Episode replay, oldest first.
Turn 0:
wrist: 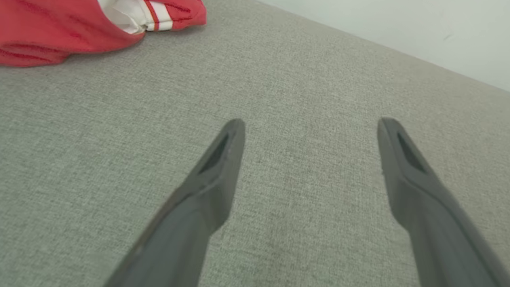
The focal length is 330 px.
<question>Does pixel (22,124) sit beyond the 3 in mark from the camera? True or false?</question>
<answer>True.</answer>
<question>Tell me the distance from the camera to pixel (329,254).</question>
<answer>The distance from the camera to pixel (329,254) comes out to 7 in.</answer>
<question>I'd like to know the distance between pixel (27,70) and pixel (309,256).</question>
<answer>Measured in 3D, the distance from pixel (27,70) to pixel (309,256) is 9 in.</answer>
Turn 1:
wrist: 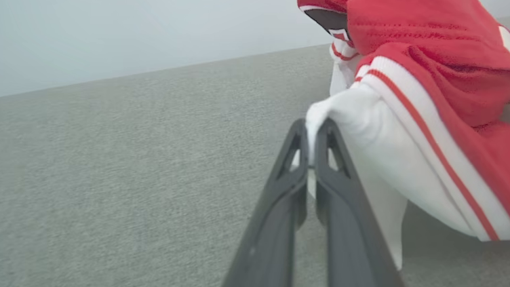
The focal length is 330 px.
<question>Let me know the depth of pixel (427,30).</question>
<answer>The distance from the camera to pixel (427,30) is 6 in.</answer>
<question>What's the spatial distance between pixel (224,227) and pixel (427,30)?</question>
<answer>The real-world distance between pixel (224,227) and pixel (427,30) is approximately 6 in.</answer>
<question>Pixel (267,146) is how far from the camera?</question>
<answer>The camera sees pixel (267,146) at a depth of 10 in.</answer>
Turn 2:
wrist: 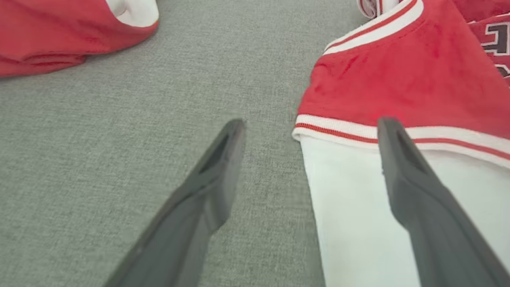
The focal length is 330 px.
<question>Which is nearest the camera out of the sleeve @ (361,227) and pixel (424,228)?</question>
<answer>Between pixel (424,228) and the sleeve @ (361,227), the nearer to the camera turns out to be pixel (424,228).</answer>
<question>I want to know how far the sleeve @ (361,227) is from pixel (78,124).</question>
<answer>From the sleeve @ (361,227) to pixel (78,124) it is 7 in.</answer>
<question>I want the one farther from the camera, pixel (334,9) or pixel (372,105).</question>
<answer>Measured from the camera, the farther of pixel (334,9) and pixel (372,105) is pixel (334,9).</answer>
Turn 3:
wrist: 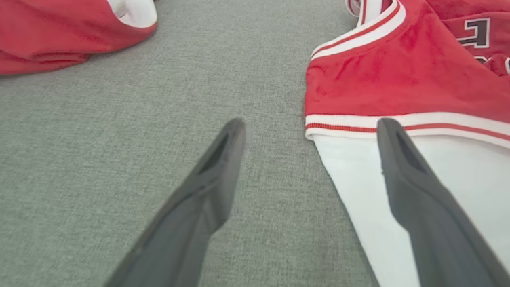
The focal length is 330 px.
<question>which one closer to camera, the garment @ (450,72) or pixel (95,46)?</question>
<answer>Of pixel (95,46) and the garment @ (450,72), the one nearer the lens is the garment @ (450,72).</answer>
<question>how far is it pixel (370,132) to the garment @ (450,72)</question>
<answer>The distance separating pixel (370,132) and the garment @ (450,72) is roughly 3 in.</answer>
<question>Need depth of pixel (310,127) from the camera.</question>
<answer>Measured from the camera, pixel (310,127) is 8 in away.</answer>
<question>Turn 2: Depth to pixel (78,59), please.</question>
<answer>Pixel (78,59) sits 10 in from the camera.</answer>
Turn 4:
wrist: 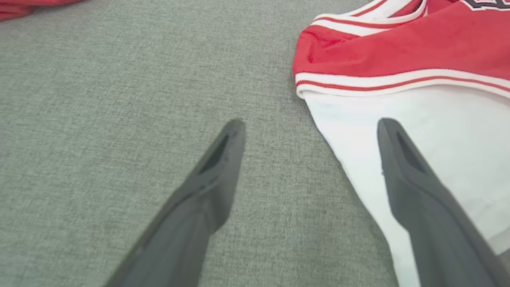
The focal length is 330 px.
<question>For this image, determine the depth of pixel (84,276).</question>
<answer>The distance from the camera to pixel (84,276) comes out to 6 in.</answer>
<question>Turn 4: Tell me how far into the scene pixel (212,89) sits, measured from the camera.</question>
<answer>The distance from the camera to pixel (212,89) comes out to 8 in.</answer>
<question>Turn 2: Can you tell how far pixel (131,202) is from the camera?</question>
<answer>The range from the camera to pixel (131,202) is 7 in.</answer>
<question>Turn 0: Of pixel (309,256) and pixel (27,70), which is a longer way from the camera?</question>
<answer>Of pixel (309,256) and pixel (27,70), the more distant from the viewpoint is pixel (27,70).</answer>
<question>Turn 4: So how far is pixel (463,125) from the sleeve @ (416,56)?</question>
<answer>The 3D distance between pixel (463,125) and the sleeve @ (416,56) comes to 2 in.</answer>
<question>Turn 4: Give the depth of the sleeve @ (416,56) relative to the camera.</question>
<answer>By my estimate, the sleeve @ (416,56) is 8 in from the camera.</answer>
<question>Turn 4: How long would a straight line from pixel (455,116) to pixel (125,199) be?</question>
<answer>Pixel (455,116) and pixel (125,199) are 7 in apart.</answer>
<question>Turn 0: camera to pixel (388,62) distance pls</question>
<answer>Measured from the camera, pixel (388,62) is 15 in away.</answer>
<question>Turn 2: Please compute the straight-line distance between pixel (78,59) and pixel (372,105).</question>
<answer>The straight-line distance between pixel (78,59) and pixel (372,105) is 8 in.</answer>
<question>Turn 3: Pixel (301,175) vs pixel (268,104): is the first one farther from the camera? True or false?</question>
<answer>False.</answer>
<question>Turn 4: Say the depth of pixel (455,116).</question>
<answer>The range from the camera to pixel (455,116) is 7 in.</answer>
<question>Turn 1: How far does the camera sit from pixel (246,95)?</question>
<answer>The estimated depth of pixel (246,95) from the camera is 12 in.</answer>
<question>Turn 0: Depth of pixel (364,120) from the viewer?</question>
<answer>The z-distance from the camera to pixel (364,120) is 11 in.</answer>
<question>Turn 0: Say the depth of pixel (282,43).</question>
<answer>Pixel (282,43) lies at roughly 13 in from the camera.</answer>
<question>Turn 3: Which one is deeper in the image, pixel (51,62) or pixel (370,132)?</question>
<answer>Between pixel (370,132) and pixel (51,62), the one lying at greater depth is pixel (51,62).</answer>
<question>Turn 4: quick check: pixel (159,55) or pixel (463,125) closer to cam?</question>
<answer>Of pixel (159,55) and pixel (463,125), the lower depth value goes to pixel (463,125).</answer>
